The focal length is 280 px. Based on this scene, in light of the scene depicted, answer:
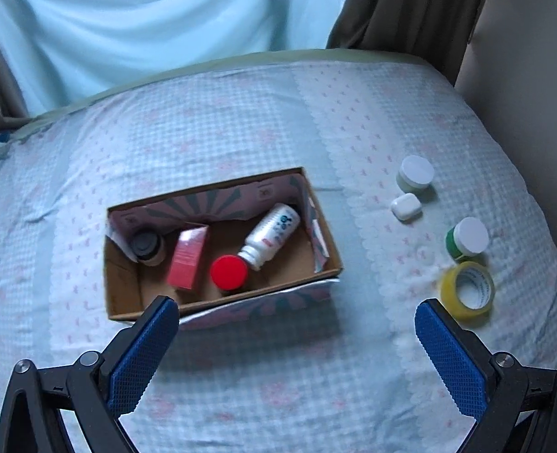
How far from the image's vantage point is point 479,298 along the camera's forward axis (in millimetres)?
400

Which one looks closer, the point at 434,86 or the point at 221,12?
the point at 434,86

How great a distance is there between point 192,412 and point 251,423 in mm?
88

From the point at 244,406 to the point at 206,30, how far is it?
3.471 ft

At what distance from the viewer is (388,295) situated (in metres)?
0.419

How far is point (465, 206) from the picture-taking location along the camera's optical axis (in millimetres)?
486

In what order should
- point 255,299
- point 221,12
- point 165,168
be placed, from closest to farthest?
point 255,299, point 165,168, point 221,12

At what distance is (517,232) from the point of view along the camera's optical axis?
449 mm

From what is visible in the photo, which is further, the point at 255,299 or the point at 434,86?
the point at 434,86

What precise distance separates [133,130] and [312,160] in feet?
1.414

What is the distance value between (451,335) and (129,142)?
0.677m

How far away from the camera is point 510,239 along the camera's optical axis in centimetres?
44.4

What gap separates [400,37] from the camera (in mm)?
737

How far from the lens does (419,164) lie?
0.487m

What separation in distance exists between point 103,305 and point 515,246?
807 mm

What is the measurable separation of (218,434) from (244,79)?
2.458ft

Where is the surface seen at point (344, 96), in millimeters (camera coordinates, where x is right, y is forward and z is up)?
(158, 623, 317)

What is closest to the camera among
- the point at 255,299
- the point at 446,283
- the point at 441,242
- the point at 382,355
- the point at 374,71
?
the point at 255,299

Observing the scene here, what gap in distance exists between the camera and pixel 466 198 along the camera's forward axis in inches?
19.47

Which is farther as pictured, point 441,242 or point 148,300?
point 441,242

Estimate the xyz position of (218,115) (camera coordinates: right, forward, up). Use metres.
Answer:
(-0.138, 0.594, 0.250)

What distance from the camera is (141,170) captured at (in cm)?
53.1

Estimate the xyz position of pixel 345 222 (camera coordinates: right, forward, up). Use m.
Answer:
(0.115, 0.481, 0.007)
